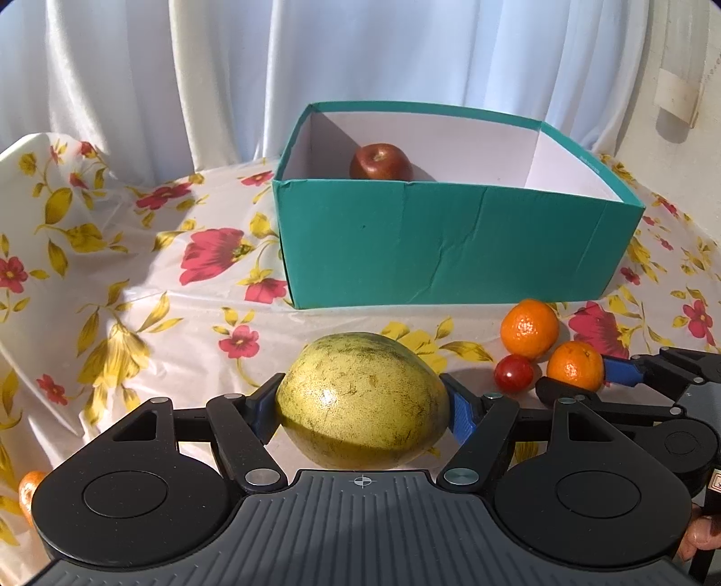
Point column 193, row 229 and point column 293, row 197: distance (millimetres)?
Approx. 215 mm.

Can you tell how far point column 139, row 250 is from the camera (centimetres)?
Approx. 31.5 cm.

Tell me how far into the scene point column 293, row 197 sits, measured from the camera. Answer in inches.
Approx. 7.5 in.

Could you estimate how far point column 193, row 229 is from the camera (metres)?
Approx. 0.343 m.

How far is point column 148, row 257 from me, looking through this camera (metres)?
Approx. 0.305 m.

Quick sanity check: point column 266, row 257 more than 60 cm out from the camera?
No.

